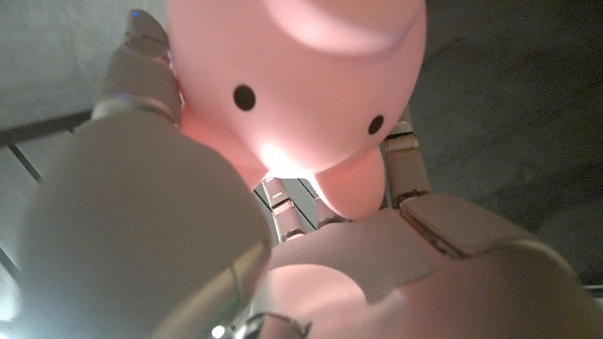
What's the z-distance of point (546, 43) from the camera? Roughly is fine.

about 36 centimeters

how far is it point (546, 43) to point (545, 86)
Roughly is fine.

about 7 centimeters

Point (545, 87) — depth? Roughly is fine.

about 39 centimeters

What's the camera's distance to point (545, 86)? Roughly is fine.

about 39 centimeters

